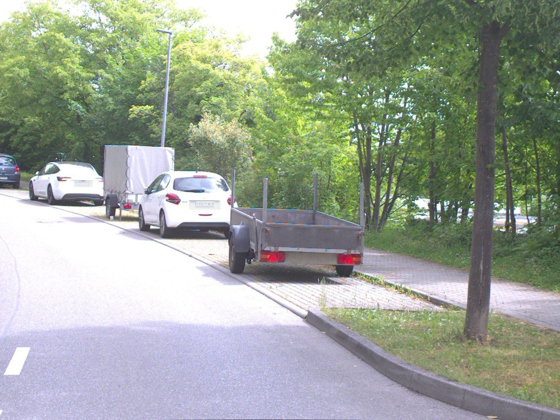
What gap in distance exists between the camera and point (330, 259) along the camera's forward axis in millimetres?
17154

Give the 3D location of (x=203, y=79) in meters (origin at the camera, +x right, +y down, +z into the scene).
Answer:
(-2.73, -4.65, 42.99)

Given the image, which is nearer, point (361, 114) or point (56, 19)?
point (361, 114)

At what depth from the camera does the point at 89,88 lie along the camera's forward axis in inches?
2010

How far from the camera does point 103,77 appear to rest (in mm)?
51798

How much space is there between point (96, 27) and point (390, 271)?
3769 cm

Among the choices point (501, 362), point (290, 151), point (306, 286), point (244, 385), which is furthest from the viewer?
point (290, 151)

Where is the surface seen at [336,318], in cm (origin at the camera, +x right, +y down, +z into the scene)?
(57, 111, 1231)

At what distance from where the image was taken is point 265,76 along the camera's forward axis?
1760 inches

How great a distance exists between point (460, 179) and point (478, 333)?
1440 centimetres

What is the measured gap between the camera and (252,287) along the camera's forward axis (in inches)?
651

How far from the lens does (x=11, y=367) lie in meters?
9.68

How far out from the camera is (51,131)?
6456 centimetres

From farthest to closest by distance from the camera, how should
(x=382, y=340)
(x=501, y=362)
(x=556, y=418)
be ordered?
1. (x=382, y=340)
2. (x=501, y=362)
3. (x=556, y=418)

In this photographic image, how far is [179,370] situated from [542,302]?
22.2 feet

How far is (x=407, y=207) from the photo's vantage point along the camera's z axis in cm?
3226

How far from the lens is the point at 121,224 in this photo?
102 ft

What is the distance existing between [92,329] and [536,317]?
4.90 meters

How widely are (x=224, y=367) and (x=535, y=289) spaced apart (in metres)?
7.87

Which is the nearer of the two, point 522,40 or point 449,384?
point 449,384

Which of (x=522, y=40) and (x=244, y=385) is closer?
(x=244, y=385)

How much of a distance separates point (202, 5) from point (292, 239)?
38205 millimetres

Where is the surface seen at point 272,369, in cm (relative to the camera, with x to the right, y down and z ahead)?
(-6, 128, 968)
